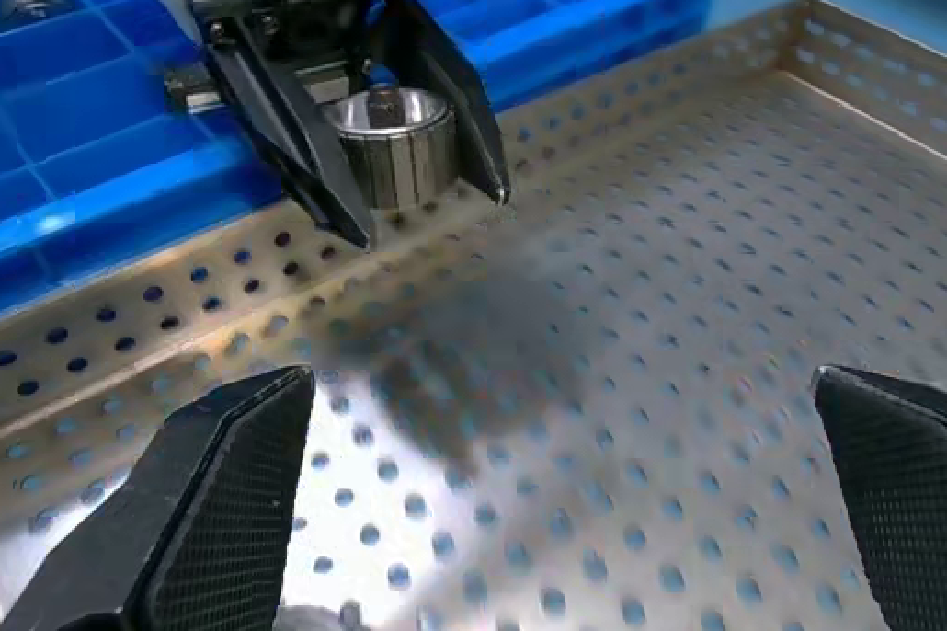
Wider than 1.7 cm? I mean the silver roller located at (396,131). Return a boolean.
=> true
